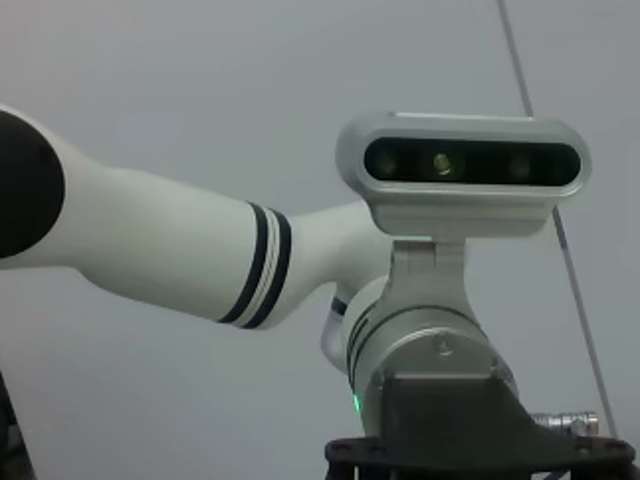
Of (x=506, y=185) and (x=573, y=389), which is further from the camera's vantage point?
(x=573, y=389)

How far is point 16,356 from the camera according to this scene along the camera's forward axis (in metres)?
0.87

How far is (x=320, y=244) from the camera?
591mm

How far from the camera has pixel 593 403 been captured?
2.837 feet

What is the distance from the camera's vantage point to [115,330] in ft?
2.85

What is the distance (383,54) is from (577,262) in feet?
0.67

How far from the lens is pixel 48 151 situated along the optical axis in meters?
0.49

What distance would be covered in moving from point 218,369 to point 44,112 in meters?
0.21

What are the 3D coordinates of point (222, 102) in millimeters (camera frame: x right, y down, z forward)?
(-67, -95, 842)

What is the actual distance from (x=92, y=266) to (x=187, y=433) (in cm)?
37.3

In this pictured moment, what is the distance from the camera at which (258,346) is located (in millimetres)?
866

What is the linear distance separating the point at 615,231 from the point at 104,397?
15.19 inches

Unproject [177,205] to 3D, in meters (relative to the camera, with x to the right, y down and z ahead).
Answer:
(-0.063, -0.015, 0.543)

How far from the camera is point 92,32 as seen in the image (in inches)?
33.03

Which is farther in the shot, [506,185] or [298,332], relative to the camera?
[298,332]

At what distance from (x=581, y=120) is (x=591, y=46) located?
0.05 meters

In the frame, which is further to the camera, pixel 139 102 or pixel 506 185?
pixel 139 102

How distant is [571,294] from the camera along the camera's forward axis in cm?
85.6

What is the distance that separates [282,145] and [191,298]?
0.30 metres

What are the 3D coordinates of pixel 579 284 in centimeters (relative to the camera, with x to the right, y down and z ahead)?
(18.7, 3.2, 85.4)

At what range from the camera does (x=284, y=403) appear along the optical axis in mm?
871
